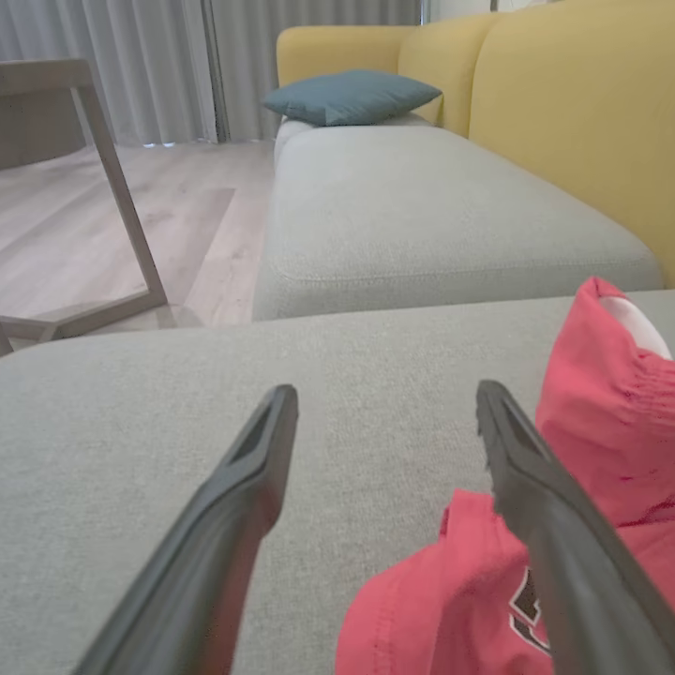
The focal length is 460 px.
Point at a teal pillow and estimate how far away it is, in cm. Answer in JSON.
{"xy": [353, 97], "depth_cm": 149.2}
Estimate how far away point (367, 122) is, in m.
1.522
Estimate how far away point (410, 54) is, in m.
2.164
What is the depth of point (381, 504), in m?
0.225
